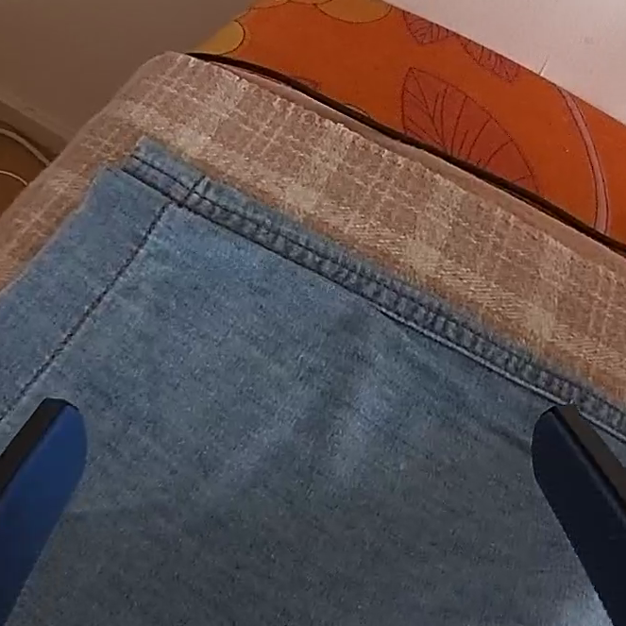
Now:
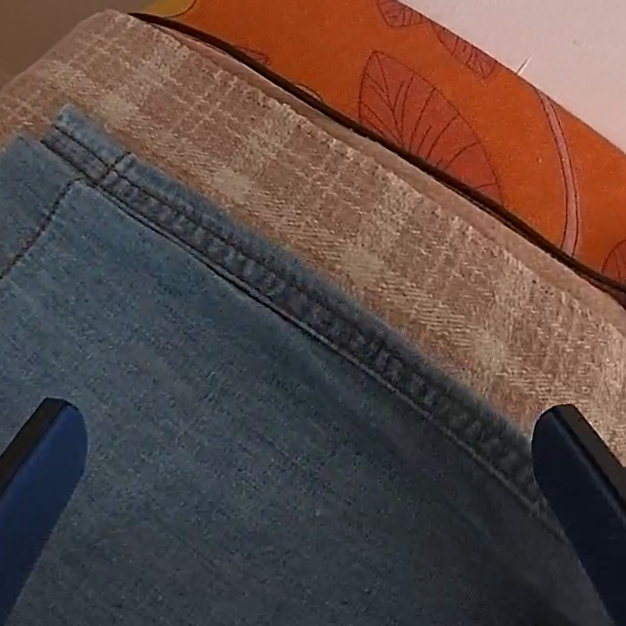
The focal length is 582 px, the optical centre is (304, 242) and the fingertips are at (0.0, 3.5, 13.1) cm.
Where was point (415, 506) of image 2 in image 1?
[485, 452]
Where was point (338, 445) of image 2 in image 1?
[411, 407]
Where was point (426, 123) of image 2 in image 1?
[463, 127]
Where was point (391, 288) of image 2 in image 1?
[449, 274]
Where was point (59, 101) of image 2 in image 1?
[136, 136]
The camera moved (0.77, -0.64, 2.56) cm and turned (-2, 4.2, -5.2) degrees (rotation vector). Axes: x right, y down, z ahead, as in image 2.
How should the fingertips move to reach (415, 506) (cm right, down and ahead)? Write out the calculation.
Same point in image 1: (485, 452)
Lens distortion: significant, but it mostly cancels in the depth
With the camera's turn undone = (485, 452) rotated by (2, -4.2, 5.2) degrees = (419, 439)
Shift in y = 439 - 506 = -67 px
Pixels from centre = 439 - 242 = 197 px
Depth = (focal length × move down - pixels from centre × move ahead) / shift = (582 × (-0.64) - 197 × 2.56) / (-67) = (-372.48 - 504.32) / (-67) = -876.8 / (-67) = 13.1 cm
Right of the camera ≈ 2.7 cm
Down from the camera ≈ 6.5 cm
Offset = (right, down, depth) - fingertips = (2.7, 6.5, 13.1) - (0.0, 3.5, 13.1) = (2.7, 3.0, 0.0) cm
If I closed now, would that point be between the fingertips? no
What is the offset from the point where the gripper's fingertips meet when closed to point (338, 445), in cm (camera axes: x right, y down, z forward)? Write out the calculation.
Same point in image 1: (411, 407)
Lens distortion: small
With the camera's turn undone = (411, 407) rotated by (2, -4.2, 5.2) degrees = (353, 391)
Shift in y = 391 - 445 = -54 px
Pixels from centre = 391 - 242 = 149 px
Depth = (focal length × move down - pixels from centre × move ahead) / shift = (582 × (-0.64) - 149 × 2.56) / (-54) = (-372.48 - 381.44) / (-54) = -753.92 / (-54) = 14.0 cm
Right of the camera ≈ 0.9 cm
Down from the camera ≈ 5.1 cm
Offset = (right, down, depth) - fingertips = (0.9, 5.1, 14.0) - (0.0, 3.5, 13.1) = (0.9, 1.6, 0.9) cm
If I closed now, would that point be between the fingertips? maybe
